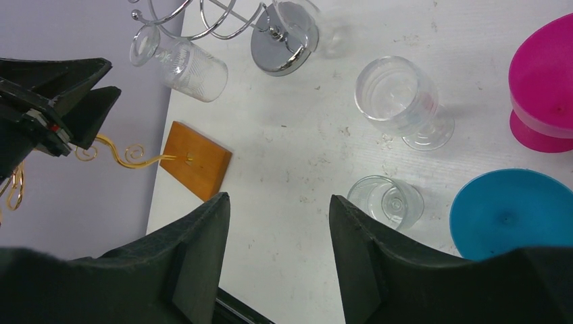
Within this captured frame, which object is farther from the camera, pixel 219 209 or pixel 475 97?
pixel 475 97

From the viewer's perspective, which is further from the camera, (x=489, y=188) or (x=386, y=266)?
(x=489, y=188)

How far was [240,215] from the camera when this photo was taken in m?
0.59

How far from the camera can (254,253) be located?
1.823 ft

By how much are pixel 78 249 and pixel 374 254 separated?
0.80 m

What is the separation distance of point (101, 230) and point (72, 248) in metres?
0.07

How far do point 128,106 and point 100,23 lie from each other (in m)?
0.19

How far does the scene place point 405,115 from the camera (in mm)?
252

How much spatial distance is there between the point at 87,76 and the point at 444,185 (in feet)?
1.42

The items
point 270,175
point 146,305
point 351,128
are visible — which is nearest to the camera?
point 146,305

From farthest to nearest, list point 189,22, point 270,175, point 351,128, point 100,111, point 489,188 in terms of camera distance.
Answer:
1. point 189,22
2. point 270,175
3. point 351,128
4. point 100,111
5. point 489,188

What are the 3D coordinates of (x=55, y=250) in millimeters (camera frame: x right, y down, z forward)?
(-519, 201, 657)

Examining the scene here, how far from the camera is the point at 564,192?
0.20 m

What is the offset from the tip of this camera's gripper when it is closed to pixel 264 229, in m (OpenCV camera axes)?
(-0.034, 0.109, 0.399)

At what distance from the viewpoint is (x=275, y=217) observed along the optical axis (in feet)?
1.76

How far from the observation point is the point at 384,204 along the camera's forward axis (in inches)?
15.92

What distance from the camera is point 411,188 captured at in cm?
34.2

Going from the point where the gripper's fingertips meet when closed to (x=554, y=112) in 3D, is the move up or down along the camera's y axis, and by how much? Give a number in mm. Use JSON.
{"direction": "up", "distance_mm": 53}

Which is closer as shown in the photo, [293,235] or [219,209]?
[219,209]

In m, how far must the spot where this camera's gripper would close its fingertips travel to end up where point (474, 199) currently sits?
0.18

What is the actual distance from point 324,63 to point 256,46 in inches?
6.07

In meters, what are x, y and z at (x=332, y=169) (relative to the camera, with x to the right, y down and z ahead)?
(0.077, 0.013, 0.478)

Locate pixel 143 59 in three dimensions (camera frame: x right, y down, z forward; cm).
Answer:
(-16.9, -12.2, 34.9)

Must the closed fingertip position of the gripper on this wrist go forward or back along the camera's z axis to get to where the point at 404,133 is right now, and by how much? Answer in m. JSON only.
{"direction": "forward", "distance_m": 0.135}

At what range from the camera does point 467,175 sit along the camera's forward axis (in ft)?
1.20

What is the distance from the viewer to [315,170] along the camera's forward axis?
1.623 feet
